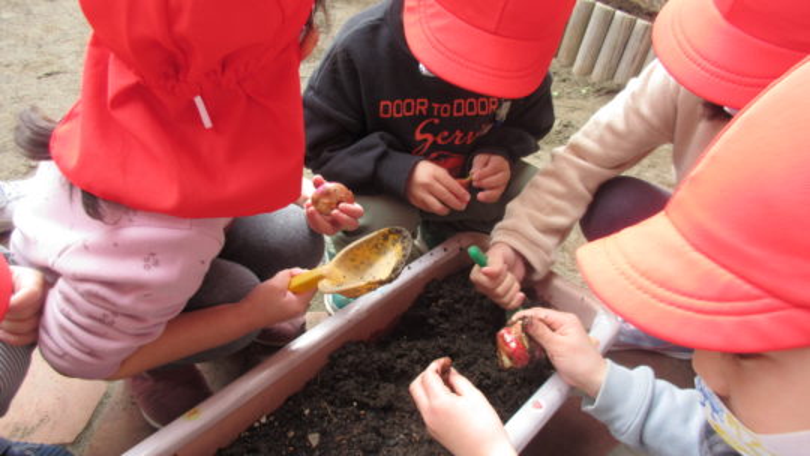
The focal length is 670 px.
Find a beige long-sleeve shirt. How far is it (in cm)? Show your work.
Location: (606, 159)
Edge pixels: (492, 240), (690, 93)
Size in the image = sqrt((690 - 492)**2 + (240 - 93)**2) = 247 px
Real size ~ 35.2 cm
Depth = focal length * real size / size in the image = 670 * 35.2 / 247 = 95.5 cm
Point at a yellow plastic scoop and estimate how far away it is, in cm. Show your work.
Location: (360, 264)
Edge pixels: (293, 291), (413, 242)
Size in the image = sqrt((413 - 293)**2 + (291 - 242)**2) = 130 px
Real size ~ 16.5 cm
Depth = focal length * real size / size in the image = 670 * 16.5 / 130 = 85.0 cm
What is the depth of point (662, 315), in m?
0.518
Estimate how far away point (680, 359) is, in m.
1.112
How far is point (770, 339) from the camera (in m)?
0.479
